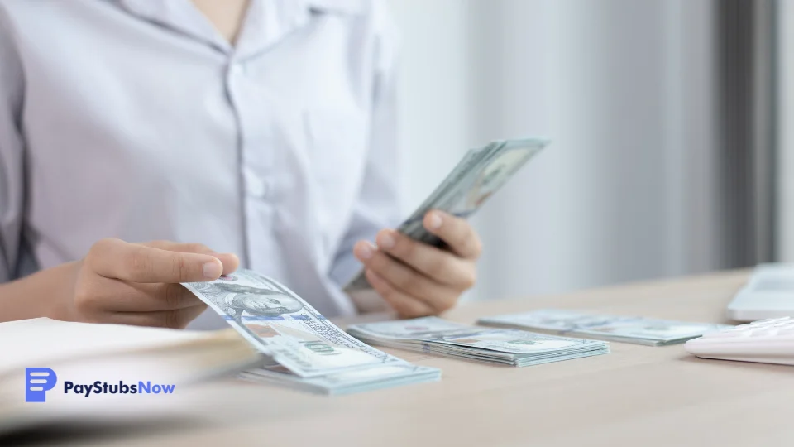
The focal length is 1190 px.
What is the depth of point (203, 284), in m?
0.677
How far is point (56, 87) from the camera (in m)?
0.926
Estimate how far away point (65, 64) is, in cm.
92.8
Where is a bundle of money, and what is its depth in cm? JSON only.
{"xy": [476, 342], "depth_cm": 68.7}
